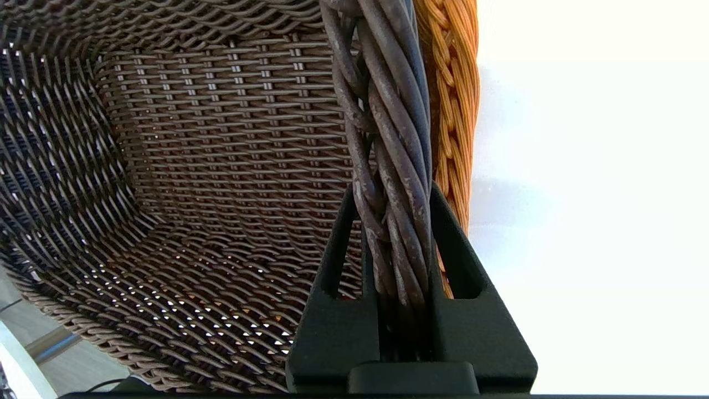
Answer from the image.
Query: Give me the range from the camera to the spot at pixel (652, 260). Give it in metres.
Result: 0.233 metres
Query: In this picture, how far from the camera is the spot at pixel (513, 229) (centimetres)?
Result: 26.4 centimetres
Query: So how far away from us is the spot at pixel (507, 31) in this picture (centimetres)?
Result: 23.0 centimetres
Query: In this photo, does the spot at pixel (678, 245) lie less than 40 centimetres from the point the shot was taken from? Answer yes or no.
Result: Yes
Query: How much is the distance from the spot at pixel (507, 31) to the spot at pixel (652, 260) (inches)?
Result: 7.0 inches
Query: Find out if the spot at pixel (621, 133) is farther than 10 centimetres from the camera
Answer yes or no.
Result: Yes
